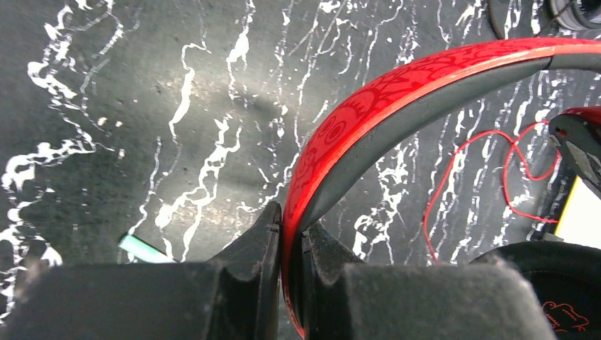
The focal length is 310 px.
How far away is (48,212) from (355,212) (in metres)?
0.289

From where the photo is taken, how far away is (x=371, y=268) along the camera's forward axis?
3.4 cm

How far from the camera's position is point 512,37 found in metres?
0.418

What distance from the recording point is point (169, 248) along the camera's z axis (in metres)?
0.276

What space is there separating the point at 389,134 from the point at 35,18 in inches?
10.12

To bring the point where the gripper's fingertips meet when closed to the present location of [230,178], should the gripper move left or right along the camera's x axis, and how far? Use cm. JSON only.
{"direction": "left", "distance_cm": 5.8}

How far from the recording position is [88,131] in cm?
23.5

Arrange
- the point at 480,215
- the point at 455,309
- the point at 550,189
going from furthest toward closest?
the point at 550,189 > the point at 480,215 > the point at 455,309

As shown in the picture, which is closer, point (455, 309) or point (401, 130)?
point (455, 309)

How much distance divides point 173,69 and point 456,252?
0.442m

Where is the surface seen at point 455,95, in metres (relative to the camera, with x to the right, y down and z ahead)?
(0.049, -0.024, 0.094)

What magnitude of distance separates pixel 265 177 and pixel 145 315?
0.273 meters

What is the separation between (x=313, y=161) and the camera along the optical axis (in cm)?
10.5

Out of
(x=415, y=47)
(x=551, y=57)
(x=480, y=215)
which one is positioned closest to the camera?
(x=551, y=57)

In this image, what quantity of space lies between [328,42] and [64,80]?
9.00 inches

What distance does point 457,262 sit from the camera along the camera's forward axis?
1.494ft

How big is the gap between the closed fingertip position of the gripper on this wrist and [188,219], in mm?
162

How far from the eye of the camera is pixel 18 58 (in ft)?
0.692

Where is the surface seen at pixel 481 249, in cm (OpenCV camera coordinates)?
(29.2, 12.0, 47.5)

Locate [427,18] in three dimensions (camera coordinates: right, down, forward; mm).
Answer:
(153, -179, 351)

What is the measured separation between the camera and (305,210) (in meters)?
0.104

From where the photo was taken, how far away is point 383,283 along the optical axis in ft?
0.106

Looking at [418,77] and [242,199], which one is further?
[242,199]

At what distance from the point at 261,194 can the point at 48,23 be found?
210mm

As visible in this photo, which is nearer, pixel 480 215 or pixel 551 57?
pixel 551 57

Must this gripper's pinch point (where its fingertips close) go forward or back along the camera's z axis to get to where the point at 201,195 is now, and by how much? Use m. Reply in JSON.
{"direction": "forward", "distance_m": 0.131}

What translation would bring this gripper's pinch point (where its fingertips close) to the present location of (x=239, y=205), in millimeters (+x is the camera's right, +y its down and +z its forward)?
(-52, 14, 147)
